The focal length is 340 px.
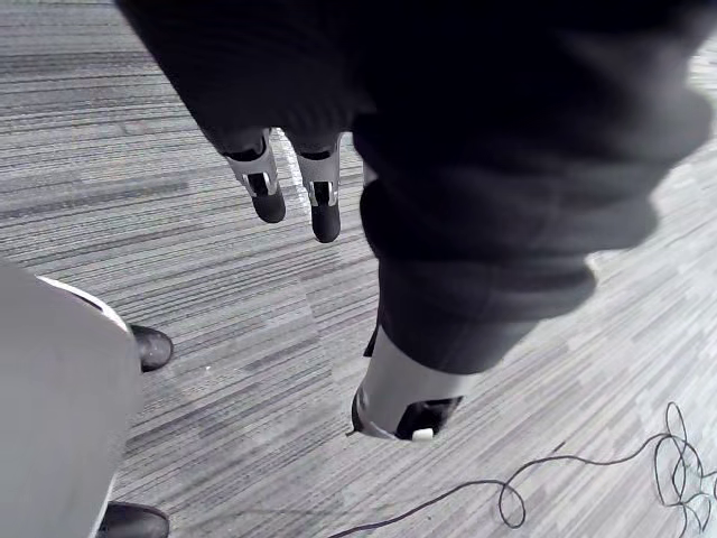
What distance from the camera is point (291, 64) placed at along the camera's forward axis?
0.068 m

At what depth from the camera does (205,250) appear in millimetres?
569

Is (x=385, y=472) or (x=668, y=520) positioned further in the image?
(x=668, y=520)

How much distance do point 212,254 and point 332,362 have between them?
0.292 metres

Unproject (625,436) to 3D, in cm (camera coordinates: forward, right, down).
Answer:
(111.9, 84.8, 50.2)

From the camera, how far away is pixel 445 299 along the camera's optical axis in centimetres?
7.1

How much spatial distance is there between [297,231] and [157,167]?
240 millimetres

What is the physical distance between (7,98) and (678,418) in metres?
2.041

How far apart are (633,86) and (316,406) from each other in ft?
2.166

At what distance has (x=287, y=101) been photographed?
81 millimetres

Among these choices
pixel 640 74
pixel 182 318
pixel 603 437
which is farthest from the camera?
pixel 603 437

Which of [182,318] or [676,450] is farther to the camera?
[676,450]

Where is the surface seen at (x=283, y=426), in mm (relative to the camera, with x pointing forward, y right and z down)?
(614, -148, 257)

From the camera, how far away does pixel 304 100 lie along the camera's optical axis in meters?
0.079

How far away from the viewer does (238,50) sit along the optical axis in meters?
0.065

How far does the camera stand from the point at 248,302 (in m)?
0.596

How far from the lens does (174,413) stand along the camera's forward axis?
53.9cm

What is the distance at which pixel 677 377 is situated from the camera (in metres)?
1.311

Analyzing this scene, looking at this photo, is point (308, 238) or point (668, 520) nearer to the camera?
point (308, 238)

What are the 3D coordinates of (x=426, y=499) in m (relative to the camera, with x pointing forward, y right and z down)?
(0.744, 0.129, 0.469)

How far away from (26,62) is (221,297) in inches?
16.92

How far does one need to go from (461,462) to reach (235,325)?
1.960ft

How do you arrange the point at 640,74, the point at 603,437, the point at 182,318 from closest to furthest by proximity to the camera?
1. the point at 640,74
2. the point at 182,318
3. the point at 603,437
